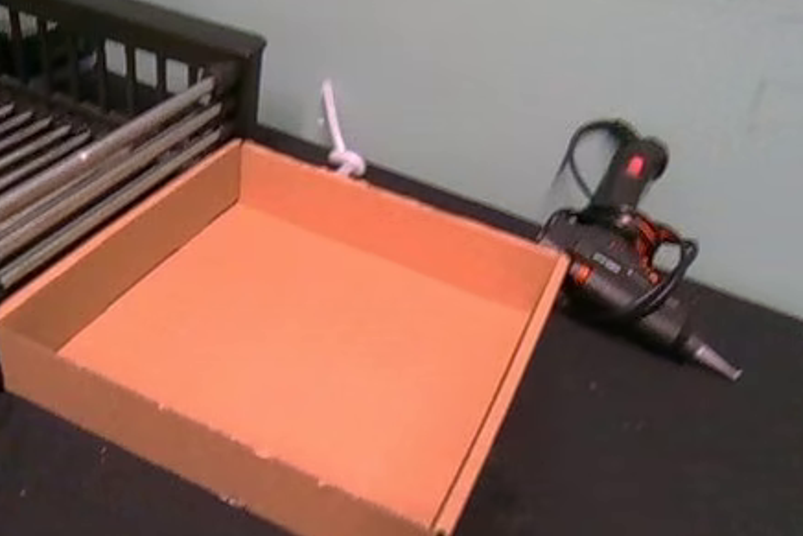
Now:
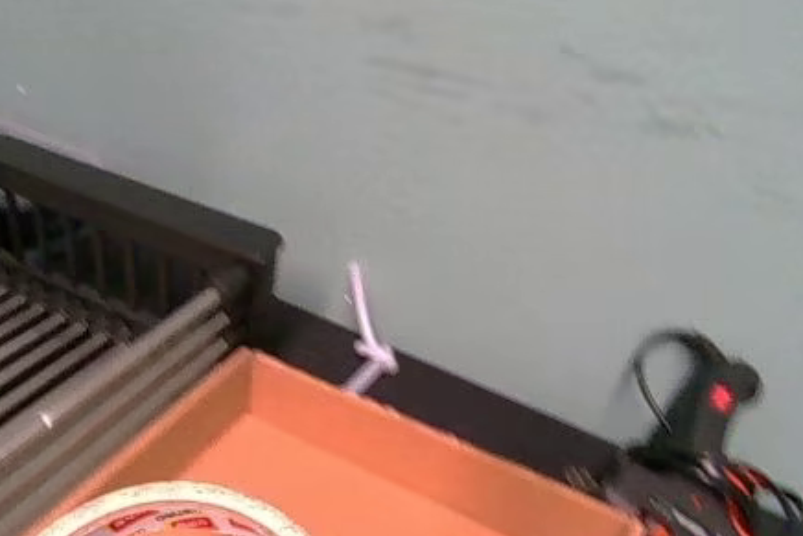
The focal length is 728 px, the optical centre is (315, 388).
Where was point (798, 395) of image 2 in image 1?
[697, 168]
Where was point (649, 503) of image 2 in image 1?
[573, 247]
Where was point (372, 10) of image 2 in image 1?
out of view
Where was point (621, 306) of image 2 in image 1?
[555, 100]
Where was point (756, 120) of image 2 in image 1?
out of view
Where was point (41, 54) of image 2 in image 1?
out of view
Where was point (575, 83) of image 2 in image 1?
out of view
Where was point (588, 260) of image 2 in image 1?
[527, 59]
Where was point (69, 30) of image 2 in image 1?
out of view
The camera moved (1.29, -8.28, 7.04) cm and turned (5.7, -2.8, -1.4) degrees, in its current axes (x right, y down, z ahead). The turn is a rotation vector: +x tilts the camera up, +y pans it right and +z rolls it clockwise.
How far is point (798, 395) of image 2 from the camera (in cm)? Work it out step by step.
Same point in image 1: (697, 168)
Lens distortion: small
With the camera's turn undone = (697, 168) rotated by (-5.7, 2.8, 1.4) degrees = (738, 250)
Disparity in y = 250 - 395 = -145 px
Pixels from centre = 250 - 388 = -138 px
Depth = (focal length · move down - pixels from centre · move ahead) / disparity = (728 · (-8.28) - (-138) · 7.04) / (-145) = (-6027.84 - (-971.52)) / (-145) = -5056.32 / (-145) = 34.9 cm
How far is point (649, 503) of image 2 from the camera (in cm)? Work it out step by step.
Same point in image 1: (573, 247)
Lens distortion: small
With the camera's turn undone = (573, 247) rotated by (-5.7, 2.8, 1.4) degrees = (612, 326)
Disparity in y = 326 - 503 = -177 px
Pixels from centre = 326 - 388 = -62 px
Depth = (focal length · move down - pixels from centre · move ahead) / disparity = (728 · (-8.28) - (-62) · 7.04) / (-177) = (-6027.84 - (-436.48)) / (-177) = -5591.36 / (-177) = 31.6 cm
